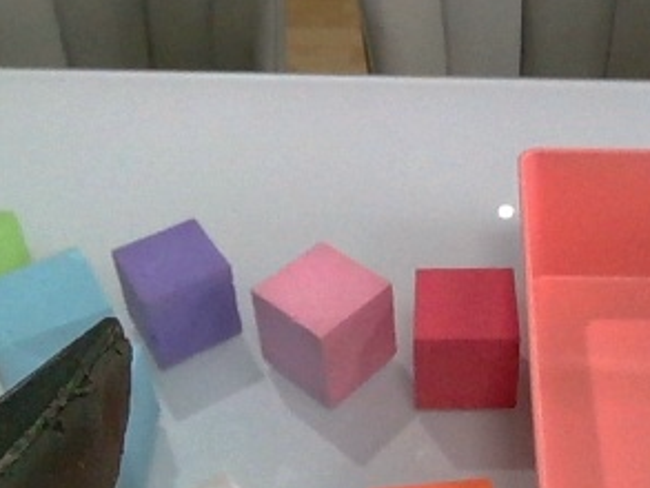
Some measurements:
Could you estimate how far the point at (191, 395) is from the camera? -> 57.9 cm
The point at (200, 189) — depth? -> 75.8 cm
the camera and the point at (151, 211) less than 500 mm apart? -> no
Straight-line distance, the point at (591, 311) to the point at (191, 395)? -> 26.8 cm
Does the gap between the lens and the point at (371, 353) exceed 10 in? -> yes
